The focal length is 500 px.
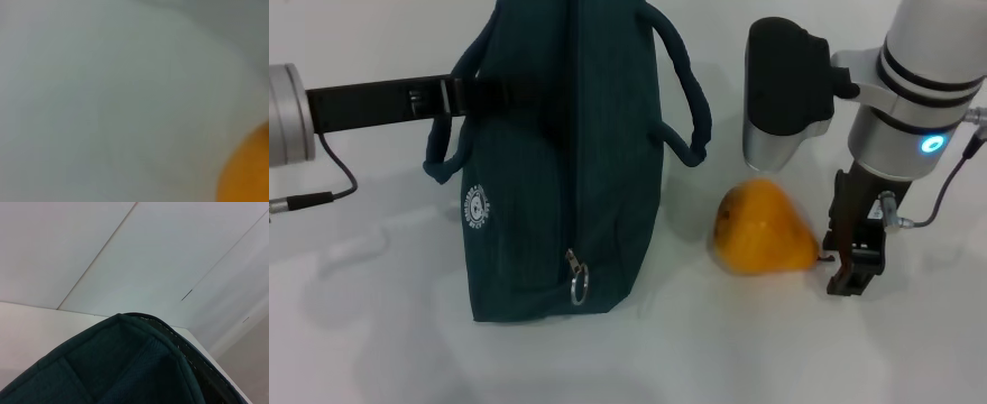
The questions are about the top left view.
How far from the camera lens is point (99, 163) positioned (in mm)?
203

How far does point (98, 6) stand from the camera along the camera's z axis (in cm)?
20.9

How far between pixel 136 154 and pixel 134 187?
1.3 centimetres

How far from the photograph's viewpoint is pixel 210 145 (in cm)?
19.8

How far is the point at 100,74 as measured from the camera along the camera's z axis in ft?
0.676

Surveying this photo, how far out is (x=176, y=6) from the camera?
0.205 m

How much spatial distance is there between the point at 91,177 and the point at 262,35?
0.090m

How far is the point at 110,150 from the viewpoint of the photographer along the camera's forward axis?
0.667 feet

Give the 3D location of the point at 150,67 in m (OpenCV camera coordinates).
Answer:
(0.007, -0.014, 0.204)

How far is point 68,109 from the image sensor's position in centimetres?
20.7

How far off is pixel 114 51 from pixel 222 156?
0.201ft

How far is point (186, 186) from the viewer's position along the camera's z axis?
19.8 cm

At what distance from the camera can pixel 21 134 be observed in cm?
20.8

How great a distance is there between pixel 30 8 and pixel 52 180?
7.2 cm

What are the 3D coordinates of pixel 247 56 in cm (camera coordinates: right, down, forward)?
(4.5, -1.8, 20.0)

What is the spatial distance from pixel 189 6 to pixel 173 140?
0.180 feet

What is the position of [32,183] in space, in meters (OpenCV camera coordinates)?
(-0.042, 0.034, 0.205)
